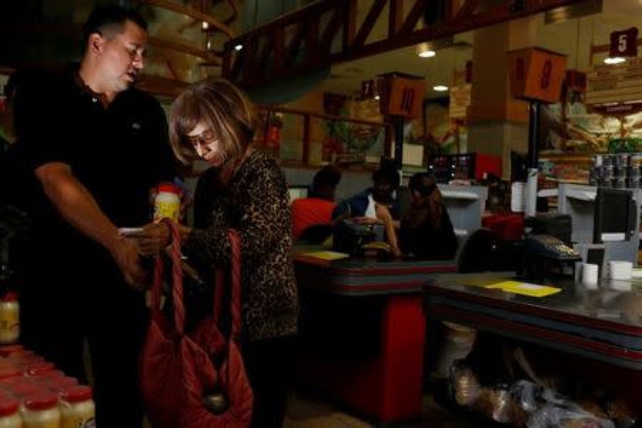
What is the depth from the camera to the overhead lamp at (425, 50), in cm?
706.4
